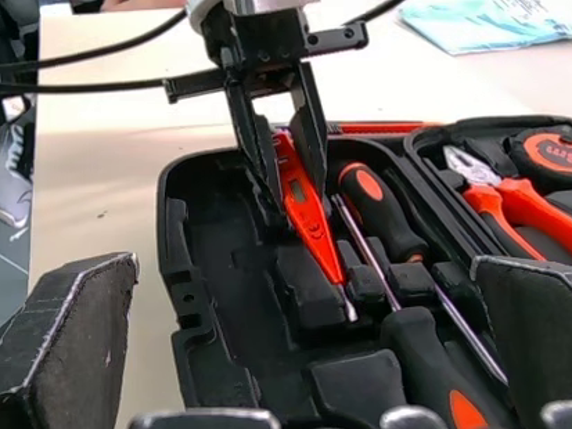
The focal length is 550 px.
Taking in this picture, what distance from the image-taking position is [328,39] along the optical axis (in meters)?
0.285

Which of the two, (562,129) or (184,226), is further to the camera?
(562,129)

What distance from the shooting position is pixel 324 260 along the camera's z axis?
24.9 centimetres

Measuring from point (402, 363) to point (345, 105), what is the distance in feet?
0.930

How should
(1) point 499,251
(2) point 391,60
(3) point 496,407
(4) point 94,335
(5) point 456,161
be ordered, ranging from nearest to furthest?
(4) point 94,335, (3) point 496,407, (1) point 499,251, (5) point 456,161, (2) point 391,60

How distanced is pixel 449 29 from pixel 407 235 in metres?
0.408

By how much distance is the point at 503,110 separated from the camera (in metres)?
0.459

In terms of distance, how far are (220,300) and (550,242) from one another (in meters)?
0.166

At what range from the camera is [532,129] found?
35.9cm

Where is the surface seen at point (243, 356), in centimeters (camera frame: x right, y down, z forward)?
(-1.8, 5.8, 22.2)

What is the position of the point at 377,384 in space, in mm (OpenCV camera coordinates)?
(34, 62, 198)

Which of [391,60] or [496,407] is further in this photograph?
[391,60]

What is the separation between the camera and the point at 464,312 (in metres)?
0.239

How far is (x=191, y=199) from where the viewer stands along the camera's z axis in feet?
1.008

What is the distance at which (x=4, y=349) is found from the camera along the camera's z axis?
6.1 cm

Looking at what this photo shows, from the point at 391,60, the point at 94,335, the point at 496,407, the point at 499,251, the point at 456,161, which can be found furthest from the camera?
the point at 391,60

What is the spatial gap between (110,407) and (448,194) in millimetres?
243

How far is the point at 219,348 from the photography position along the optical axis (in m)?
0.206

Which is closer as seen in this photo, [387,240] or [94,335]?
[94,335]

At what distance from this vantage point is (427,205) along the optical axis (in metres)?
0.285

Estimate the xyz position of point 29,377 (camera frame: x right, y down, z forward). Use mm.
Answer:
(-27, 17, 57)

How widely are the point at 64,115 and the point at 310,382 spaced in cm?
31.2

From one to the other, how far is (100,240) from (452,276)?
0.604ft
